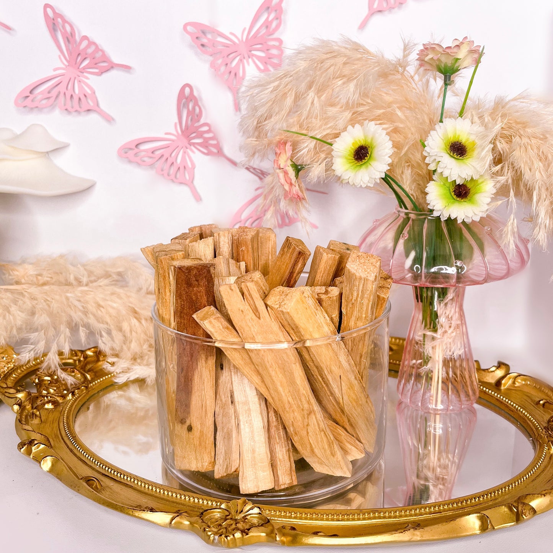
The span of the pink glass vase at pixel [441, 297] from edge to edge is 10.8 centimeters.
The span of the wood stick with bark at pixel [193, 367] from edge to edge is 1.7 centimeters.
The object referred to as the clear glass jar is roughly 11.1 centimeters long.
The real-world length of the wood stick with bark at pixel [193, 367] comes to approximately 10.1 centimeters.
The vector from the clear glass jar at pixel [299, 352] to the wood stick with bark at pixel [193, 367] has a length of 5.1 centimeters.
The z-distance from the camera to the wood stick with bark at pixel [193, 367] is 44.9 centimeters.
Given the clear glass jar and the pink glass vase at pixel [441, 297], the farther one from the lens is the pink glass vase.
